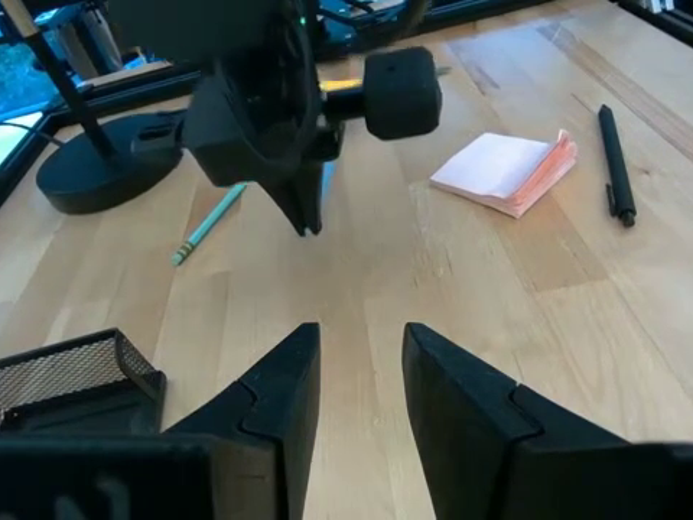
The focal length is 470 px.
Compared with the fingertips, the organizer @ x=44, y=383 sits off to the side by 17.9 cm to the left.
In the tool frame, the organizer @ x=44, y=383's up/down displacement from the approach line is 10.9 cm down.
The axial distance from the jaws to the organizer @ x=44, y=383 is 14.4 cm.
